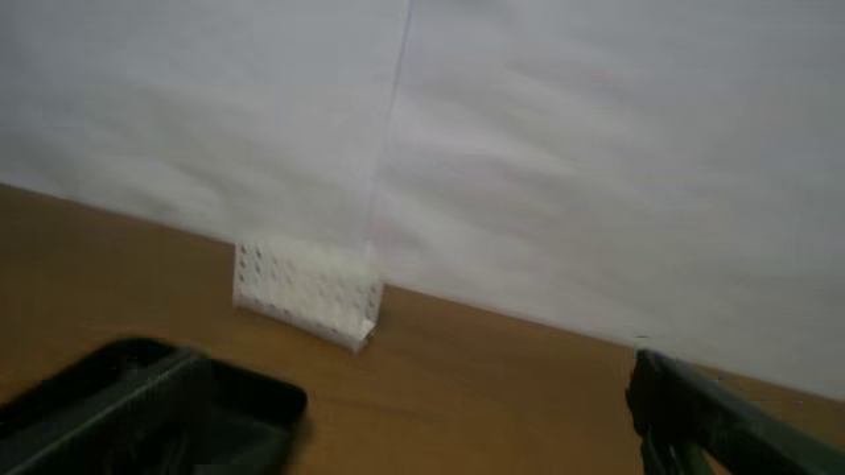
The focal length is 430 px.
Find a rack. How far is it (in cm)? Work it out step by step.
Position in the image: (306, 290)
Endpoints: (233, 285), (380, 298)
Span in the image = √((380 − 233)² + (298 − 285)²) = 148 px
Actual span ≈ 18.0 cm
Depth = focal length × actual span / span in the image = 430 × 18.0 / 148 = 52.3 cm
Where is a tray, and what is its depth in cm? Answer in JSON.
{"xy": [251, 389], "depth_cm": 36.8}
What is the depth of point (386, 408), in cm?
42.1
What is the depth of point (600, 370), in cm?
56.6
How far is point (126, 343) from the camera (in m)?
0.378
